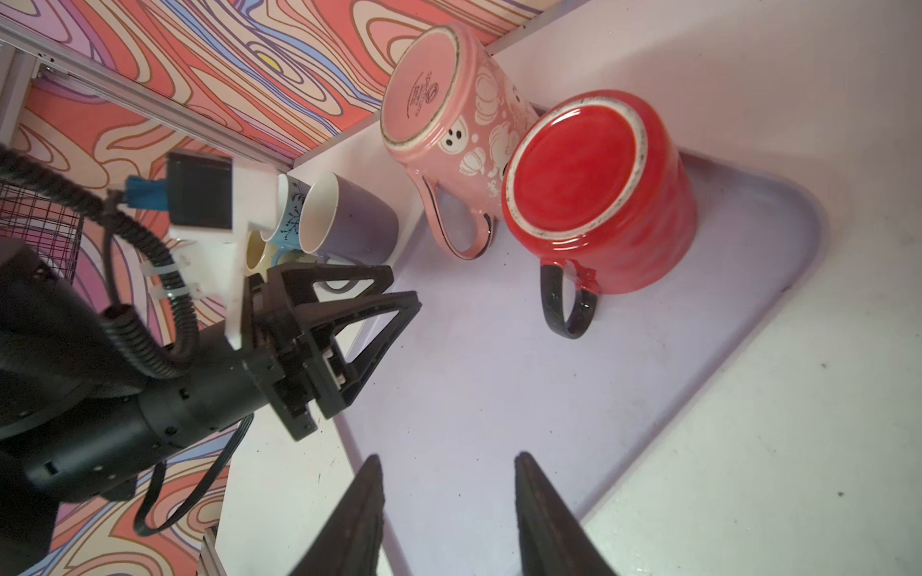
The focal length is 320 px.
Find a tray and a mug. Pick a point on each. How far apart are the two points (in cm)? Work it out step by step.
Tray: pixel (481, 389), depth ≈ 27.1 cm
Mug: pixel (456, 114), depth ≈ 18.7 cm
Difference in the image plane ≈ 17.6 cm
Depth difference = 27.1 - 18.7 = 8.4 cm
Straight-line distance = sqrt(difference in the image plane^2 + depth difference^2) = sqrt(17.6^2 + 8.4^2) = 19.5 cm
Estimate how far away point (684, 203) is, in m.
0.162
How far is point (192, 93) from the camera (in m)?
0.558
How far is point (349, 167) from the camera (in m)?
0.511
